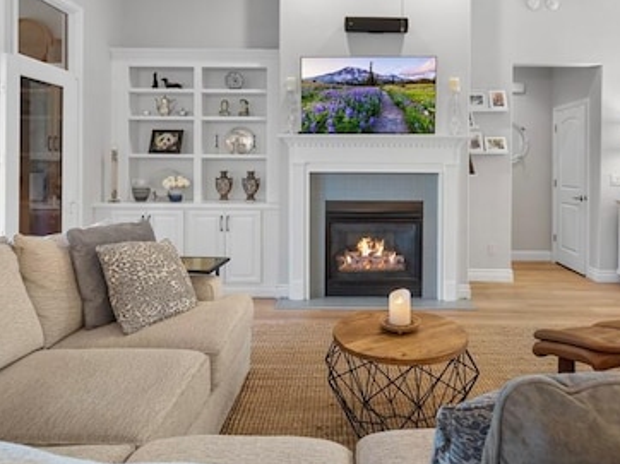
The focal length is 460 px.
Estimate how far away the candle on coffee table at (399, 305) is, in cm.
214.6
